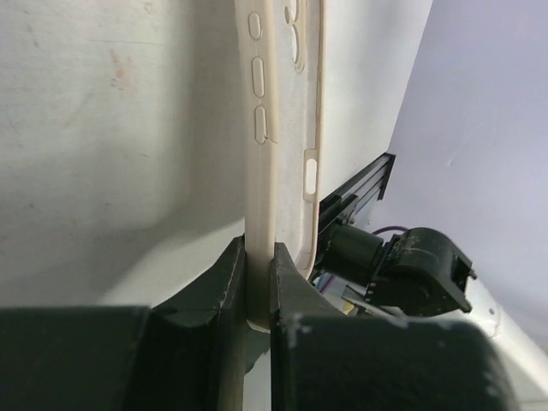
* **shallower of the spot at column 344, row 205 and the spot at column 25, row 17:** spot at column 25, row 17
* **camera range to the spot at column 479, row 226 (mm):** 618
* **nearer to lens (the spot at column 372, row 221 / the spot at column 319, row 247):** spot at column 319, row 247
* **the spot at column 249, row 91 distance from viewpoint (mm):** 104
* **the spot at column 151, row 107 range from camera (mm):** 122
